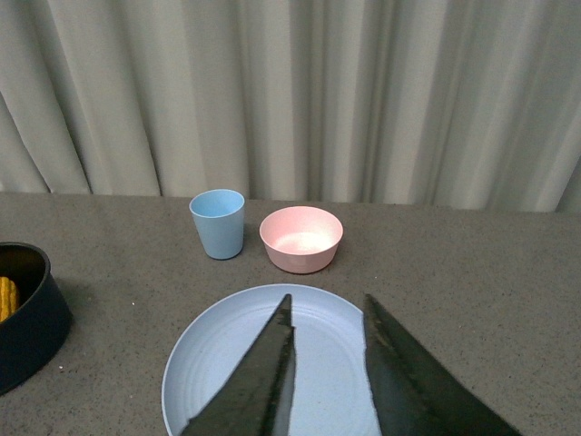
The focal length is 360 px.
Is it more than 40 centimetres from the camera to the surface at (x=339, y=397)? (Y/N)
N
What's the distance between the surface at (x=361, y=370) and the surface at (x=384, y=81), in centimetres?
Estimated: 45.3 centimetres.
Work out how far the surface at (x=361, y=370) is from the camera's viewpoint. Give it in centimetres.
It's about 36.2 centimetres away.
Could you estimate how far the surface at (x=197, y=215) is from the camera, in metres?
The camera is 0.485 metres from the surface at (x=197, y=215).
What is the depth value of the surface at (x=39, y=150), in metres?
Maybe 0.651 metres.
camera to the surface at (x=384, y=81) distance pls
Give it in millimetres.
Its depth is about 593 millimetres.
